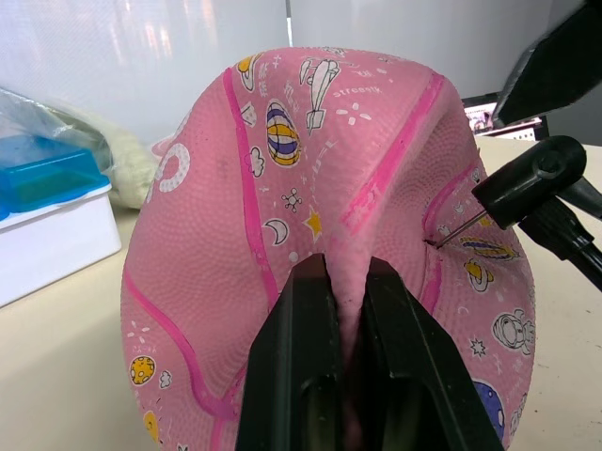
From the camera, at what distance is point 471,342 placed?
0.098m

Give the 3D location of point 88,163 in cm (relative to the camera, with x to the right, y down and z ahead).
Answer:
(-18.6, -5.3, 32.1)

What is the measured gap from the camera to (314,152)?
9.0 cm

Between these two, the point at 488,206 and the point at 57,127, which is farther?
the point at 57,127

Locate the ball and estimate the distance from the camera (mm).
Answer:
(282,136), 112 mm

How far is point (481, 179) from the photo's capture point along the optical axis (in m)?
0.136

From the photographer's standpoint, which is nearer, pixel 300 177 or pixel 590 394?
pixel 300 177

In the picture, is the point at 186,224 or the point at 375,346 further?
the point at 186,224

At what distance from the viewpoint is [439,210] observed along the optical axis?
13.0 centimetres

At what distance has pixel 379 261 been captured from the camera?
0.082m

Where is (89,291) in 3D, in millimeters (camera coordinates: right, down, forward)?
(-172, 55, 298)

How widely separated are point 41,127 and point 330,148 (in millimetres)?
356

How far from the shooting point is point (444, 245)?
4.99 inches

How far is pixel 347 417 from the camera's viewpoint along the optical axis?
65mm

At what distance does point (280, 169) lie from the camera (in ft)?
0.379

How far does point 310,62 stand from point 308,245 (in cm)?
5.0

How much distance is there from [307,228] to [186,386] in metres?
0.067

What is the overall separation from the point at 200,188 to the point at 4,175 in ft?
0.817
